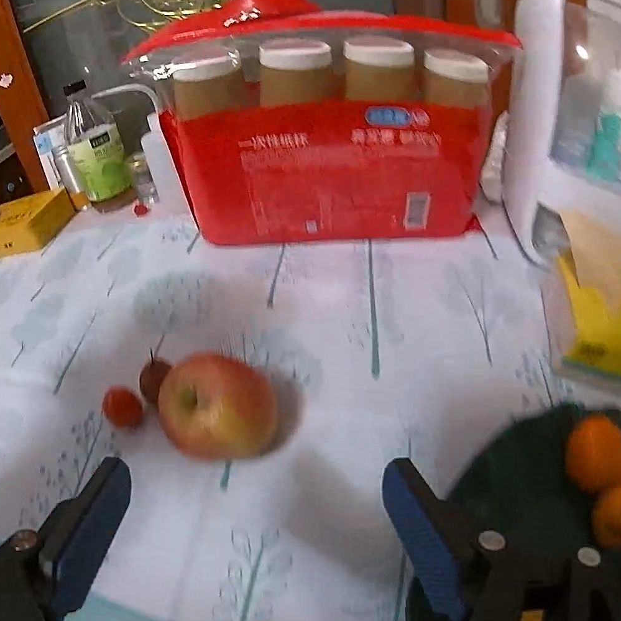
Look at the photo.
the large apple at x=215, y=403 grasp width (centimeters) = 7
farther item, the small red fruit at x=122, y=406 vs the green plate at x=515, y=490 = small red fruit
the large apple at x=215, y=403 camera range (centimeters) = 19
